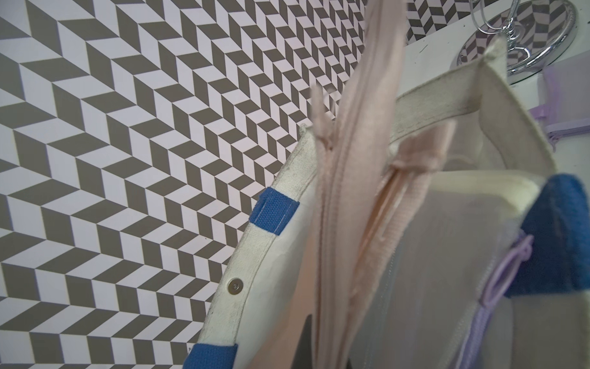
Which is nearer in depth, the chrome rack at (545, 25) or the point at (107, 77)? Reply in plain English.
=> That's the point at (107, 77).
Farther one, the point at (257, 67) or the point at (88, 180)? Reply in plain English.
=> The point at (257, 67) lies farther out.
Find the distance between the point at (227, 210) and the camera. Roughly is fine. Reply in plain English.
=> 366 millimetres from the camera.
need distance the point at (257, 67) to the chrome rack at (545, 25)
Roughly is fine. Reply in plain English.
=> Around 447 millimetres.
